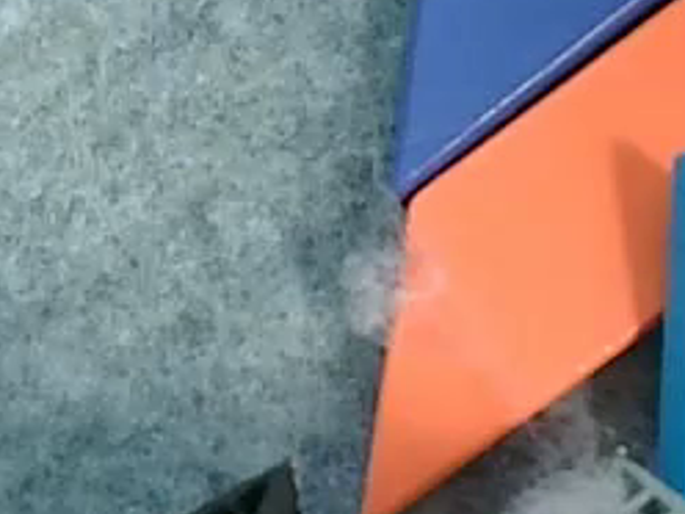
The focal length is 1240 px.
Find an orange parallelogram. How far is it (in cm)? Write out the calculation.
Pixel: (534, 244)
Opposite edges: (510, 126), (654, 318)
Size in the image = √((654 - 510)² + (318 - 126)²) = 240 px
Physical size ≈ 2.4 cm
Distance = focal length · physical size / size in the image = 1240 · 2.4 / 240 = 12.4 cm
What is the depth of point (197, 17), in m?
0.144
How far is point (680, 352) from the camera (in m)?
0.117
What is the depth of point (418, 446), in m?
0.126
